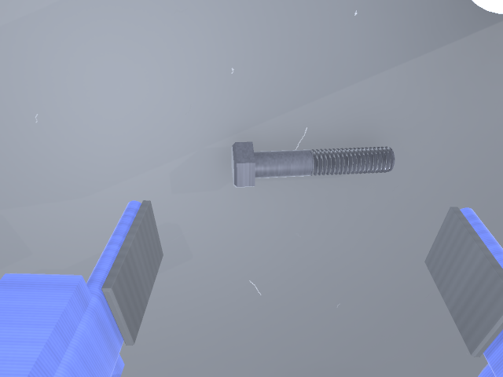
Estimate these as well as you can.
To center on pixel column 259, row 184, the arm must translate left.
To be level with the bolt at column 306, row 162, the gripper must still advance 3.3 cm.
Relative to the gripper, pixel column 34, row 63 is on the left.
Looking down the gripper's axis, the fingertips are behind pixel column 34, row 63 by 3.6 cm.
